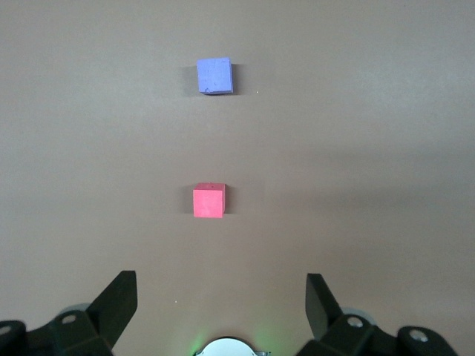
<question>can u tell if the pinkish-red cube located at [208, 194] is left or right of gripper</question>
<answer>Left.</answer>
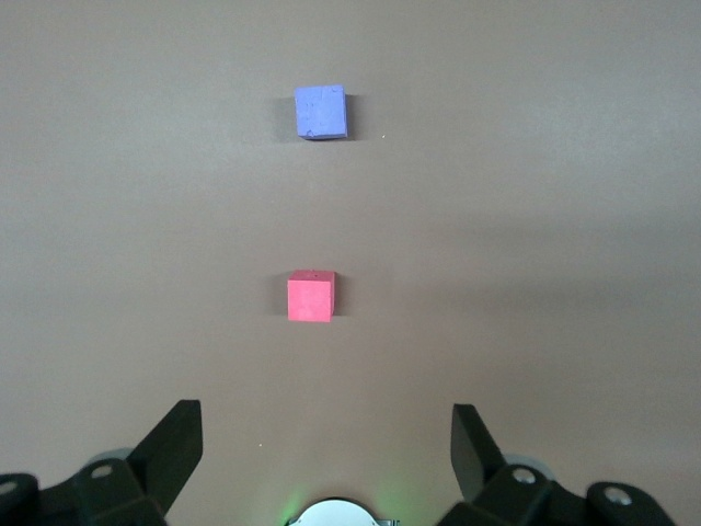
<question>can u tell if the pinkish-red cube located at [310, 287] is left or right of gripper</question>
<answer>Left.</answer>
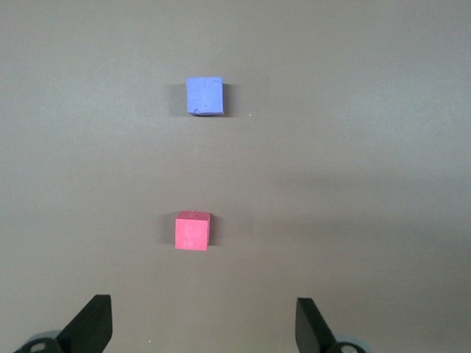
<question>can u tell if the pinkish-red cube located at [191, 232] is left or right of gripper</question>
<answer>Left.</answer>
